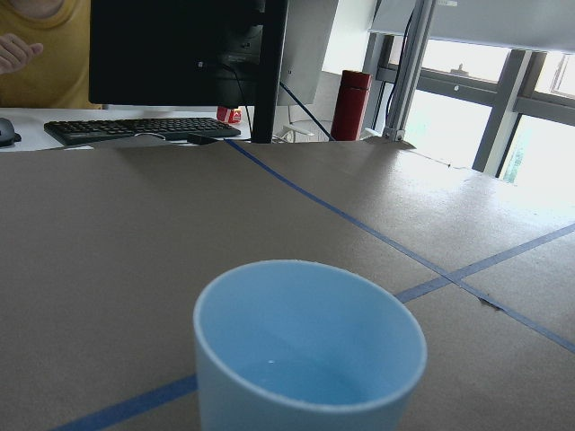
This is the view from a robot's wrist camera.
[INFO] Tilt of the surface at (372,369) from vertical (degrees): 9 deg
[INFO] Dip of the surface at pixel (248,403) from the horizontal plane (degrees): 90 deg
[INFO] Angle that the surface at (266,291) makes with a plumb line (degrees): 6 deg
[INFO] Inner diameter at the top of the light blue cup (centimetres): 7.5 centimeters
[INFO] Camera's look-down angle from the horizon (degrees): 23 deg
